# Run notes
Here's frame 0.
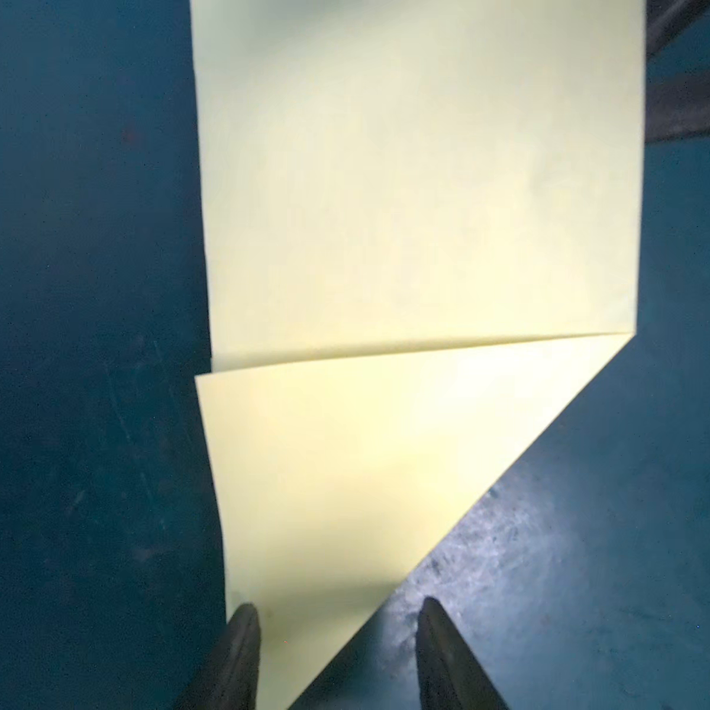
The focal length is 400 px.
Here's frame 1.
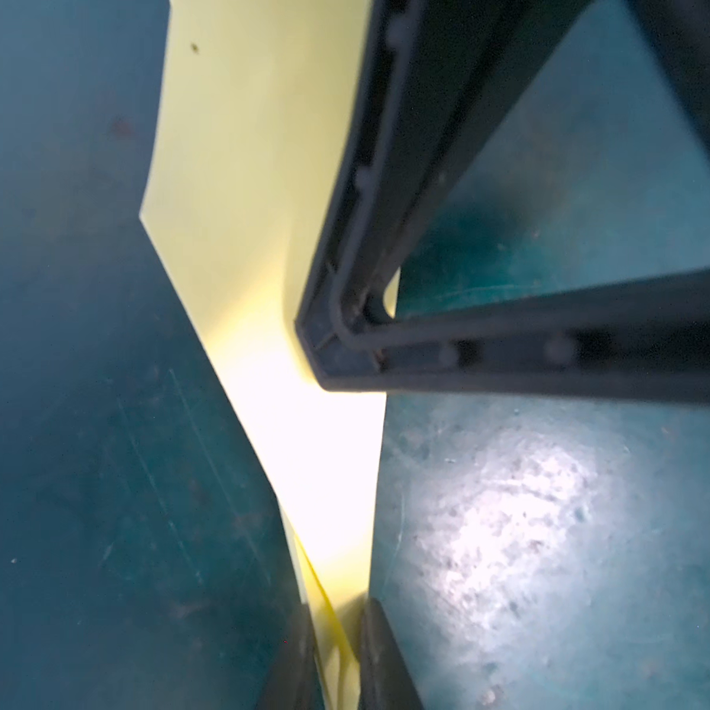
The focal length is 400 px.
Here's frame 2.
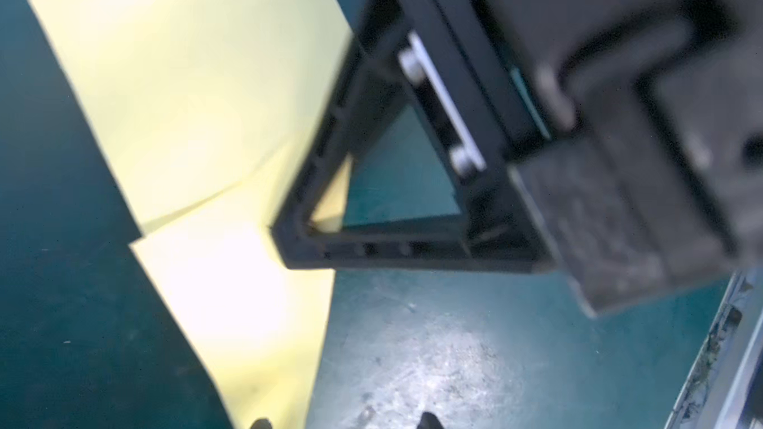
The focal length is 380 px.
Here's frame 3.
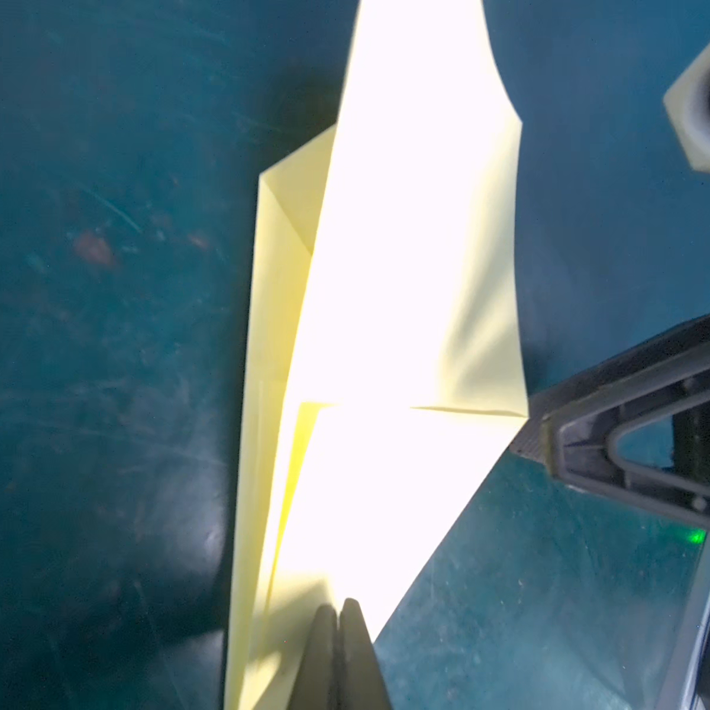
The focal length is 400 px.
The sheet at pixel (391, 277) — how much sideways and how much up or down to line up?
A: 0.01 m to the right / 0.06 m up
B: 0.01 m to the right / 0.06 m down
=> A
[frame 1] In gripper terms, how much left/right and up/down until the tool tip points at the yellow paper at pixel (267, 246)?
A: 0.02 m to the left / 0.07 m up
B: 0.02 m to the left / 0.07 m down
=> A
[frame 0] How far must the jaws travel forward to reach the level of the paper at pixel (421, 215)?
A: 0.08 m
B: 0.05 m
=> B
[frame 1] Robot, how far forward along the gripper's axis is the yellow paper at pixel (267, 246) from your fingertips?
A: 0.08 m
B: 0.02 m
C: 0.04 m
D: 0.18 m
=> C
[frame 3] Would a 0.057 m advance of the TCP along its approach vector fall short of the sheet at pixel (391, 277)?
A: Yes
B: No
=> B
